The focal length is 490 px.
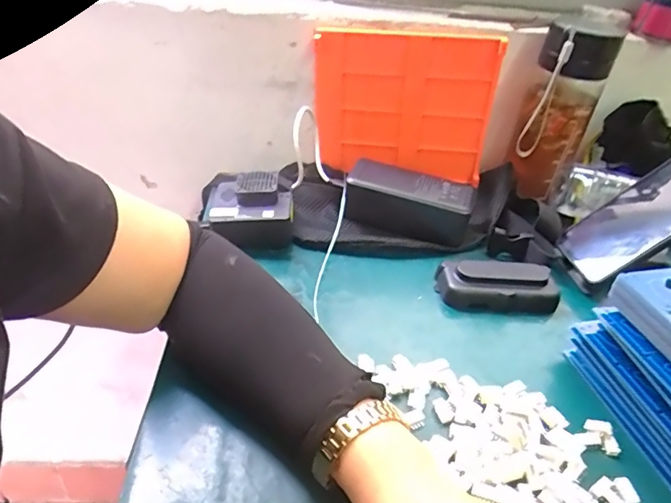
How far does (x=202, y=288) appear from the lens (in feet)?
1.108

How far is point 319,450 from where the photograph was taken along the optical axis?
273 millimetres

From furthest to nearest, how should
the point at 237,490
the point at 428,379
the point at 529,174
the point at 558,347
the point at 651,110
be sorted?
the point at 529,174, the point at 651,110, the point at 558,347, the point at 428,379, the point at 237,490

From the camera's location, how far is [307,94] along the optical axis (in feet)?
1.815

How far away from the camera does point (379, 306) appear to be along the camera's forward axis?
1.452 feet

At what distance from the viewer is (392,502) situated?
23.4cm

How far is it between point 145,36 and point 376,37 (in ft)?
0.797

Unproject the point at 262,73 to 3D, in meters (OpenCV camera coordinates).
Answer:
(-0.079, -0.194, 0.538)

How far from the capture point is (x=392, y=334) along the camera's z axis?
1.333ft

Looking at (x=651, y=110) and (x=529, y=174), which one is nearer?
(x=651, y=110)

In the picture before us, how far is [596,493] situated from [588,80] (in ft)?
1.253

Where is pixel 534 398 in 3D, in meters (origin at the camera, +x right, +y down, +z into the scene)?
(0.148, 0.109, 0.365)

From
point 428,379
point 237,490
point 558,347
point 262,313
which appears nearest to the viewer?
point 237,490

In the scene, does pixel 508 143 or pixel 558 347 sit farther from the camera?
pixel 508 143

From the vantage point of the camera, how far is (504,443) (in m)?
0.330

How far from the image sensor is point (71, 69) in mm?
538

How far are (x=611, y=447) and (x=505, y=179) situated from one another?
31.9 centimetres

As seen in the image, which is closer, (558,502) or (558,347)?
(558,502)

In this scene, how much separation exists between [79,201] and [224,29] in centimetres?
31.5

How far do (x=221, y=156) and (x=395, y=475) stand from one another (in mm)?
441

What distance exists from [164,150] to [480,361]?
1.386 ft

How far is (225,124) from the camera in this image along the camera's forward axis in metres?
0.570

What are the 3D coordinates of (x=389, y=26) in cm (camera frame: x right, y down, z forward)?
(5.8, -23.9, 52.3)
